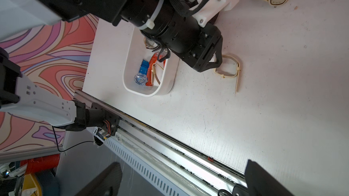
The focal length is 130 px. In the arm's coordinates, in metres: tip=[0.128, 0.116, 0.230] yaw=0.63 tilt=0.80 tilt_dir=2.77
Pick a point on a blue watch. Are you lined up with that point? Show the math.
Blue watch: at (141, 74)
Where the gripper would land if lowered vertically: (237, 136)
Error right in the picture: about -0.253 m
Error up in the picture: about 0.152 m
Picture right, in the arm's axes = (cos(yaw), sin(yaw)) = (cos(0.63), sin(0.63)) = (0.808, 0.589)
Picture up, in the arm's axes = (-sin(yaw), cos(yaw)) = (-0.589, 0.808)
Move = error right * picture right + error up * picture up = -0.253 * (0.808, 0.589) + 0.152 * (-0.589, 0.808) = (-0.294, -0.026) m
New position = tip + move = (0.128, 0.116) + (-0.294, -0.026) = (-0.166, 0.090) m
Distance to move = sqrt((-0.294)^2 + (-0.026)^2) = 0.295 m
Lined up (within 0.02 m)? 0.295 >= 0.02, so no
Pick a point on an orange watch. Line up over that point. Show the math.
Orange watch: at (152, 63)
Where the gripper would land if lowered vertically: (237, 136)
Error right in the picture: about -0.234 m
Error up in the picture: about 0.193 m
Picture right, in the arm's axes = (cos(yaw), sin(yaw)) = (cos(0.63), sin(0.63)) = (0.808, 0.589)
Picture up, in the arm's axes = (-sin(yaw), cos(yaw)) = (-0.589, 0.808)
Move = error right * picture right + error up * picture up = -0.234 * (0.808, 0.589) + 0.193 * (-0.589, 0.808) = (-0.303, 0.018) m
New position = tip + move = (0.128, 0.116) + (-0.303, 0.018) = (-0.175, 0.134) m
Distance to move = sqrt((-0.303)^2 + 0.018^2) = 0.304 m
Lined up already (within 0.02 m)? 0.304 >= 0.02, so no
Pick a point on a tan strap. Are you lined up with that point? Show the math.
Tan strap: at (155, 75)
Where the gripper would land if lowered vertically: (237, 136)
Error right in the picture: about -0.225 m
Error up in the picture: about 0.154 m
Picture right, in the arm's axes = (cos(yaw), sin(yaw)) = (cos(0.63), sin(0.63)) = (0.808, 0.589)
Picture up, in the arm's axes = (-sin(yaw), cos(yaw)) = (-0.589, 0.808)
Move = error right * picture right + error up * picture up = -0.225 * (0.808, 0.589) + 0.154 * (-0.589, 0.808) = (-0.273, -0.008) m
New position = tip + move = (0.128, 0.116) + (-0.273, -0.008) = (-0.145, 0.108) m
Distance to move = sqrt((-0.273)^2 + (-0.008)^2) = 0.273 m
Lined up (within 0.02 m)? 0.273 >= 0.02, so no
